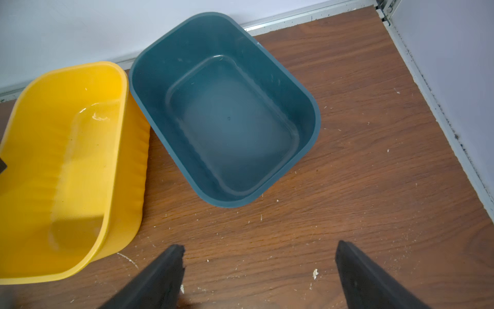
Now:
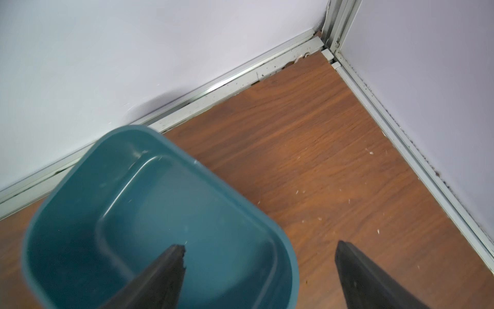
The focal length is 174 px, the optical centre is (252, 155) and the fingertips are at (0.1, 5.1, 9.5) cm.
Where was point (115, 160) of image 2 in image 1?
[194, 42]
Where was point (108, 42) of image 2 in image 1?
out of view
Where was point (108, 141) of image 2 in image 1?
[196, 20]
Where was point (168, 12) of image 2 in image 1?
out of view
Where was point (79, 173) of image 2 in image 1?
[170, 38]
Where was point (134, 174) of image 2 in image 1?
[200, 63]
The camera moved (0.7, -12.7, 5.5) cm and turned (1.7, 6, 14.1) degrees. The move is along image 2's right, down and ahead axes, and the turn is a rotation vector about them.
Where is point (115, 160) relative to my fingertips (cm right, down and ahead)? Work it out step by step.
Match in image 1: (194, 42)
Lens distortion: small, but non-square pixels can throw off triangulation
Estimated depth ≈ 19.7 cm
Right of the camera = (x - centre x) * depth / focal length = (115 - 252) * 19.7 / 174 = -15.5 cm
Down from the camera = (y - centre y) * depth / focal length = (160 - 155) * 19.7 / 174 = 0.6 cm
From the fingertips = (right, down, depth) - fingertips = (-15.5, 0.6, 19.7) - (0.1, 5.1, 9.5) = (-15.6, -4.5, 10.2) cm
Between the fingers? no
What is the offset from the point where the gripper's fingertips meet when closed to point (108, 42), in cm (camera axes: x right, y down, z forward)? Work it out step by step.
Match in image 1: out of view, so can't triangulate
Estimated depth ≈ 17.0 cm
Right of the camera ≈ -14.2 cm
Down from the camera ≈ -10.3 cm
From the fingertips = (right, down, depth) - fingertips = (-14.2, -10.3, 17.0) - (0.1, 5.1, 9.5) = (-14.3, -15.4, 7.5) cm
Between the fingers? no
